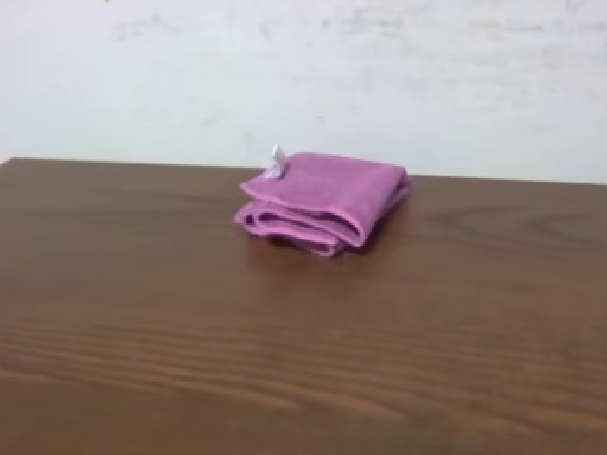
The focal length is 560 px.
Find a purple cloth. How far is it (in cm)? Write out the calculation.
Location: (319, 208)
Opposite edges: (245, 191), (383, 214)
Apparent span = sqrt((383 - 245)^2 + (214 - 191)^2) = 140 px
Real span: about 11.7 cm
Distance from the camera = focal length * real span / apparent span = 560 * 11.7 / 140 = 46.8 cm
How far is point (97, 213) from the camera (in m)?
0.552
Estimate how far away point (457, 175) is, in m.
0.634
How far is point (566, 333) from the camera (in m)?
0.383
